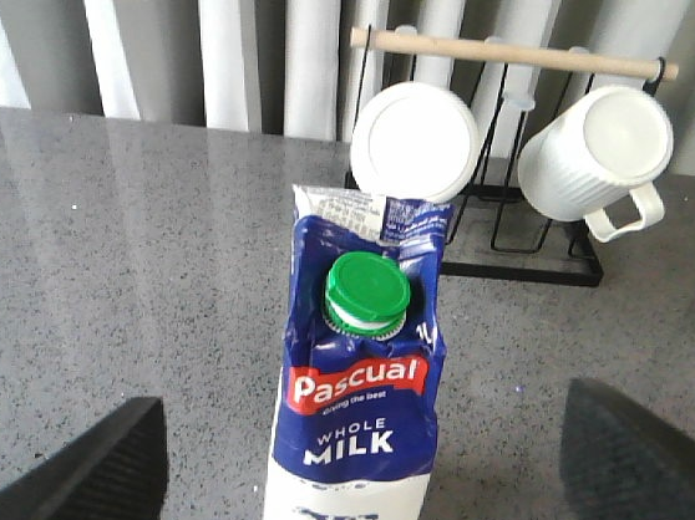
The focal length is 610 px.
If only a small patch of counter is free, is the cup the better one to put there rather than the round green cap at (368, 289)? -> no
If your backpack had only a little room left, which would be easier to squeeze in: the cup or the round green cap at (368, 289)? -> the round green cap
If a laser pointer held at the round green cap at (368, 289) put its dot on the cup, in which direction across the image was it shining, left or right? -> right
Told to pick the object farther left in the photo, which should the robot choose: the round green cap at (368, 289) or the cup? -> the round green cap
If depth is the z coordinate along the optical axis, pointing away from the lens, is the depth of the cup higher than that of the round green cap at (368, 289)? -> yes
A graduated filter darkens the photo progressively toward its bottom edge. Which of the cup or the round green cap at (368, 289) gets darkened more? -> the round green cap
